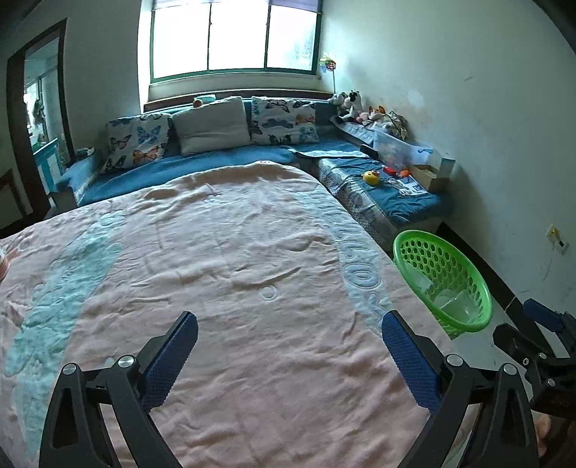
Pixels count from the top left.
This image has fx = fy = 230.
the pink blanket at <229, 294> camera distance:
29 cm
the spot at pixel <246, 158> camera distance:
155 cm
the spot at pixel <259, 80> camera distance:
225 cm
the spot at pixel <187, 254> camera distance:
34 cm
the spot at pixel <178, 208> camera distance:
44 cm
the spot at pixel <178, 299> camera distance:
28 cm
